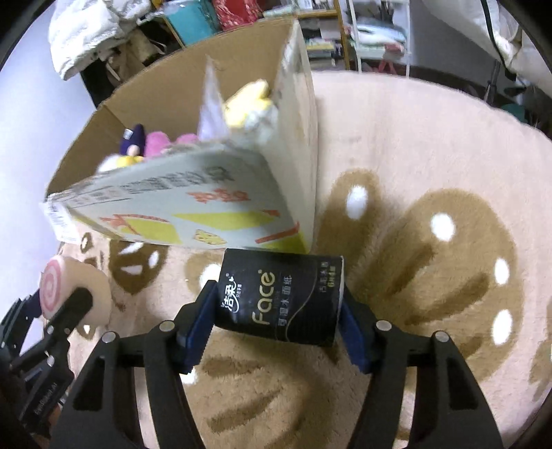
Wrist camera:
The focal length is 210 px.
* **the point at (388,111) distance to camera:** 17 centimeters.
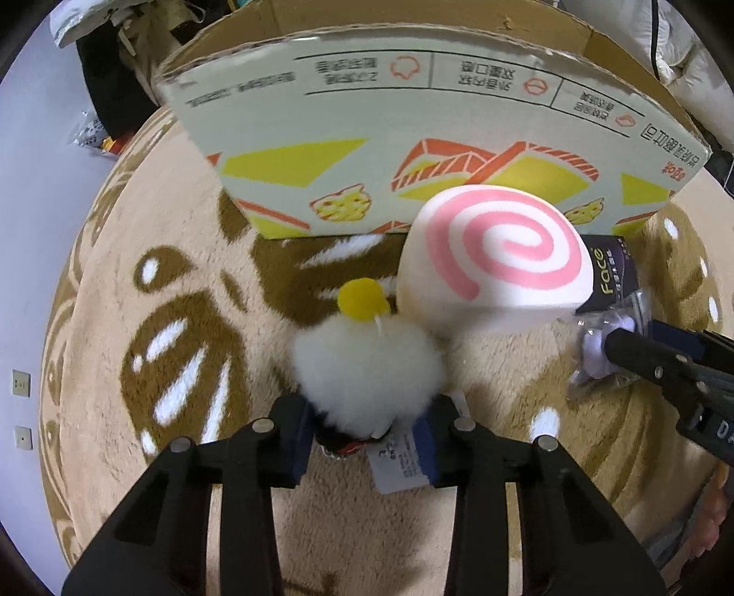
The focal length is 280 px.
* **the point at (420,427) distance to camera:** 9 centimeters.
